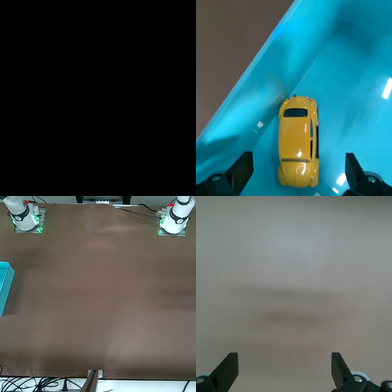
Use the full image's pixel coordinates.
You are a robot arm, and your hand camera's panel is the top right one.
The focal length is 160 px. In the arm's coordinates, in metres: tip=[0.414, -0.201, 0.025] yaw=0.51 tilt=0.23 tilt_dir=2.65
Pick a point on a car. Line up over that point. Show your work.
Car: at (298, 143)
Spot straight below the gripper: (300, 156)
Offset right in the picture ≈ -0.001 m
Offset up in the picture ≈ 0.013 m
Picture right, in the arm's axes = (cos(yaw), sin(yaw)) = (cos(0.51), sin(0.51)) = (0.873, 0.488)
Picture up, in the arm's axes = (-sin(yaw), cos(yaw)) = (-0.488, 0.873)
Move = offset right × picture right + offset up × picture up = -0.001 × (0.873, 0.488) + 0.013 × (-0.488, 0.873) = (-0.007, 0.011) m
New position = tip + move = (0.414, -0.201) + (-0.007, 0.011) = (0.407, -0.190) m
Distance to move = √((-0.007)² + 0.011²) = 0.013 m
Lined up already (within 0.02 m)? 0.013 < 0.02, so yes
